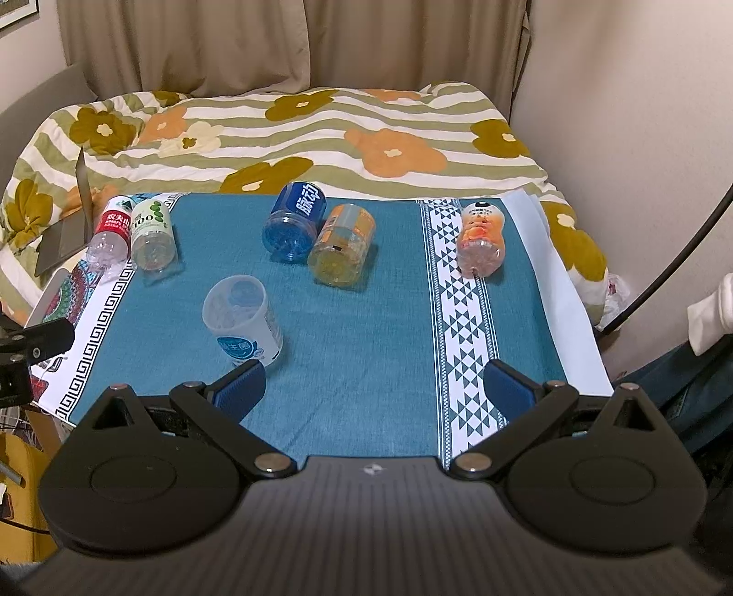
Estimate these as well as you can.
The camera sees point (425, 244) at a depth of 43.3 centimeters.
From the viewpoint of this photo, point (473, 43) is 121.3 centimeters away.
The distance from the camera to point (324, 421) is 28.4 centimeters.
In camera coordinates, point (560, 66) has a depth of 88.2 centimeters.
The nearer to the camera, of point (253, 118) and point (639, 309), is point (639, 309).
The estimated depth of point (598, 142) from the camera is 77.9 centimeters.
